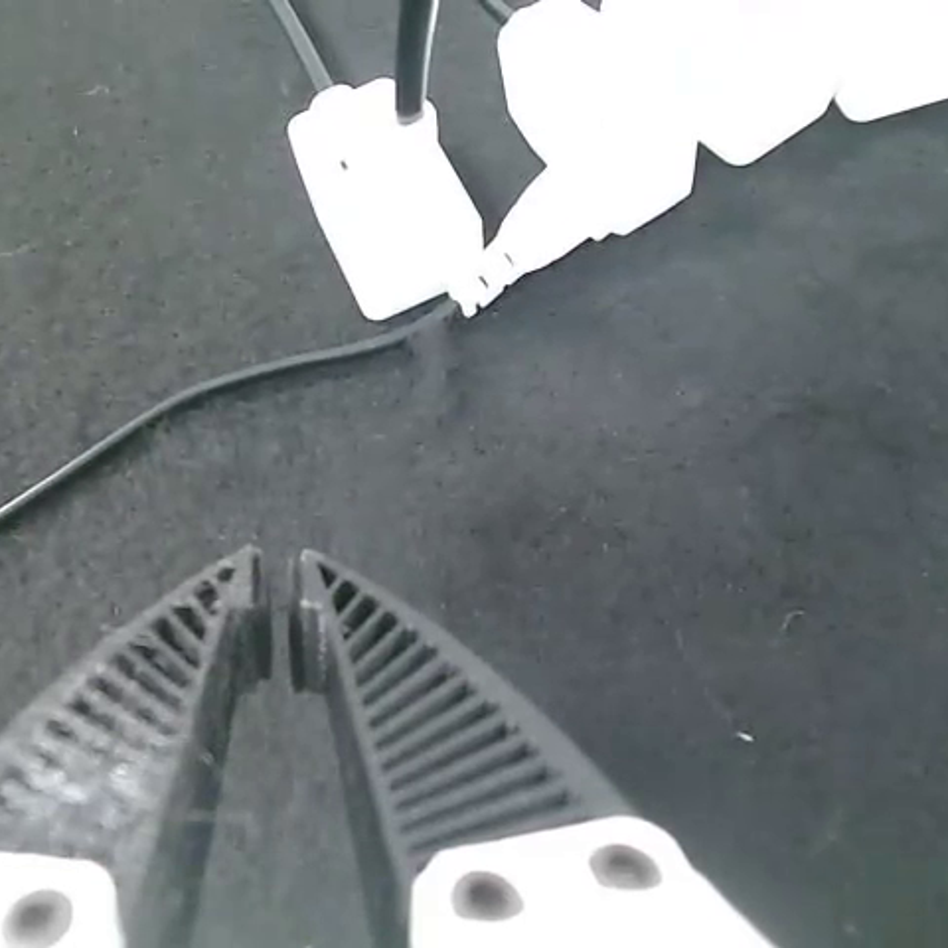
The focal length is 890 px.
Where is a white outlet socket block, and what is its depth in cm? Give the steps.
Position in the image: (401, 222)
Edges: (341, 85), (433, 297)
Size in the image = √((433 - 341)² + (297 - 85)²) = 231 px
Physical size ≈ 5.3 cm
Distance from the camera = focal length · physical size / size in the image = 890 · 5.3 / 231 = 20.4 cm
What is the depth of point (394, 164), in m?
0.186
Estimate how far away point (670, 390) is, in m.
0.185
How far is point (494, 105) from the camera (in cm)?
22.0
